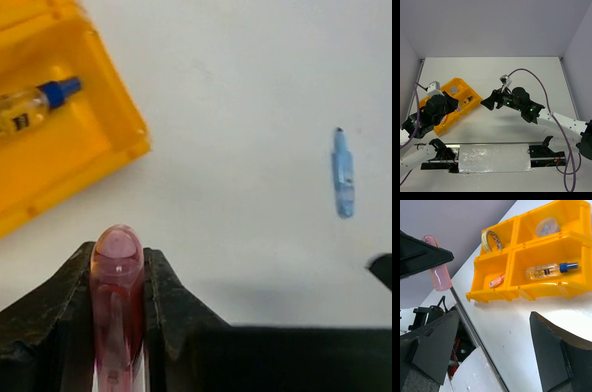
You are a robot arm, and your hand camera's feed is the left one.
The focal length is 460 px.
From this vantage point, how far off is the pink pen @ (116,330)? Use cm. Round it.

11

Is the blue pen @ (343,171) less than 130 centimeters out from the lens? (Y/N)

Y.

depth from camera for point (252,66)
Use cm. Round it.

53

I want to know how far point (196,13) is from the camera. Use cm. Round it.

49

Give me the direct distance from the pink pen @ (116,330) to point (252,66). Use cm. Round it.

47

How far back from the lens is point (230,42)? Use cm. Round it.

52

